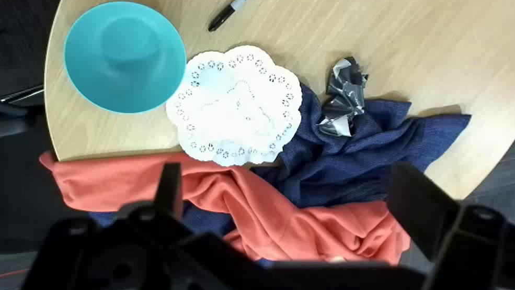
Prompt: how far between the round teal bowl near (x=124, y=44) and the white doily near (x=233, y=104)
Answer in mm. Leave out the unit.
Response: 205

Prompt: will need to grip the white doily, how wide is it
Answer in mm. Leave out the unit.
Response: 232

